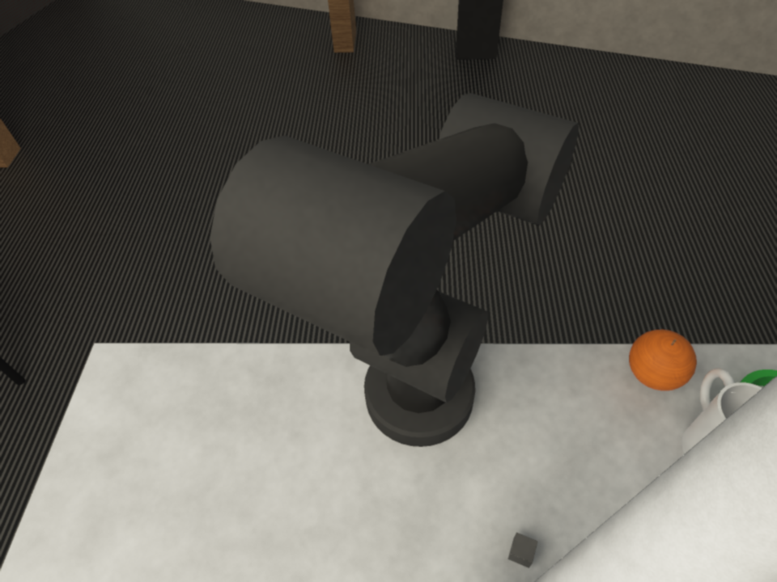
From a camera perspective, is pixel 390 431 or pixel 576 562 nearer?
pixel 576 562

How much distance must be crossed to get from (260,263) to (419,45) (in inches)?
118.94

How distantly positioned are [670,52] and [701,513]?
3.219 metres

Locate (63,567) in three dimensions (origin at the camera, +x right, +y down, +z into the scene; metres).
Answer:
(-0.343, 0.292, 0.596)

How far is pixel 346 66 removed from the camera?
9.606 feet

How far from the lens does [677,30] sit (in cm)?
272.6

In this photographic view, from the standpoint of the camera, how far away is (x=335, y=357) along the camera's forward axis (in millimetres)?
741

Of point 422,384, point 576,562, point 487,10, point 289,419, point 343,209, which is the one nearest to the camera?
point 576,562

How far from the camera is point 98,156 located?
2.549 meters

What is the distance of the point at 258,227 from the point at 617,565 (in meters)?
0.228

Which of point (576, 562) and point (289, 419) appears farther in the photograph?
point (289, 419)

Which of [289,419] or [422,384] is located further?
[289,419]

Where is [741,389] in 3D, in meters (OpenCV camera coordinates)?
(0.371, 0.103, 0.592)

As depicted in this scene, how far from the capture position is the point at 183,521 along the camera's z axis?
619 millimetres

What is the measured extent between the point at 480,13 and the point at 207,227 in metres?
1.669

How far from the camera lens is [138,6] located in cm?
344.8

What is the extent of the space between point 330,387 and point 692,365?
430mm

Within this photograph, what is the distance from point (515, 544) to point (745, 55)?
2.998 m

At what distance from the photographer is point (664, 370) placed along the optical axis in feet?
2.125

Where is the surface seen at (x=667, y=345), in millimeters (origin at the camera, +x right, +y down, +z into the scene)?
(323, 63, 654)

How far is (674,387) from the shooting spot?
2.164ft

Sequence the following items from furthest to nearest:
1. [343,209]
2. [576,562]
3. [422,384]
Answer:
[422,384] → [343,209] → [576,562]

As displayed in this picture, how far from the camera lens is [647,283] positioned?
1.978 meters
